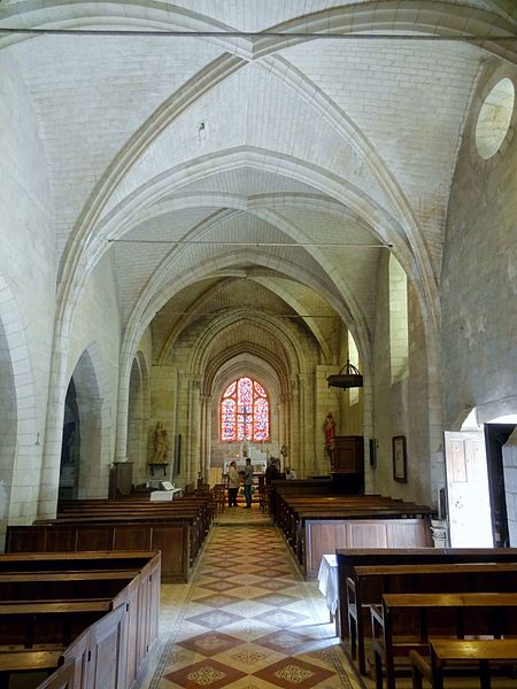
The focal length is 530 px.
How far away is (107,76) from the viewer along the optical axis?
753cm

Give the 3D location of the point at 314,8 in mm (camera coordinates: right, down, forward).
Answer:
(672, -4054, 6352)

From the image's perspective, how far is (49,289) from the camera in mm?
8930

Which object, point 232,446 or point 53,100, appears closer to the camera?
point 53,100

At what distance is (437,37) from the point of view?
18.2 ft

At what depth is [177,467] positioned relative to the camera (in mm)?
19766

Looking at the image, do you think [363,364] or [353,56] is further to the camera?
[363,364]

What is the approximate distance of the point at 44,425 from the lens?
8.71m

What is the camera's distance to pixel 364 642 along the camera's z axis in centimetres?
461

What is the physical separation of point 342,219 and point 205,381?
14.2 metres

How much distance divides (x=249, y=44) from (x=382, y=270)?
710 centimetres

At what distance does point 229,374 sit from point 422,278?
23.6 meters

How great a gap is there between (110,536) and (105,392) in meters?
6.31

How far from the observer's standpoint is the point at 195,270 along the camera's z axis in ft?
48.7

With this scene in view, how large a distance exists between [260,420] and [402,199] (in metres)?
24.7

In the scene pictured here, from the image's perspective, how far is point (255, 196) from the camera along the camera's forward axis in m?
11.9

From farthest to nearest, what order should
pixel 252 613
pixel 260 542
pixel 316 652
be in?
pixel 260 542 → pixel 252 613 → pixel 316 652

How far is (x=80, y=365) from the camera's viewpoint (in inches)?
492

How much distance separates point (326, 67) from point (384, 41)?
89 cm

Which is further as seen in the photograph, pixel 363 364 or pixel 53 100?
pixel 363 364

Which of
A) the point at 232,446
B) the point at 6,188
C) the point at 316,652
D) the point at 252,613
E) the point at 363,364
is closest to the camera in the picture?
the point at 316,652

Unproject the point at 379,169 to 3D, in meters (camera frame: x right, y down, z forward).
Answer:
(2.01, -2.91, 8.74)

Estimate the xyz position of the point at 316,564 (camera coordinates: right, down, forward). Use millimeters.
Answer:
(828, 3140, 7516)
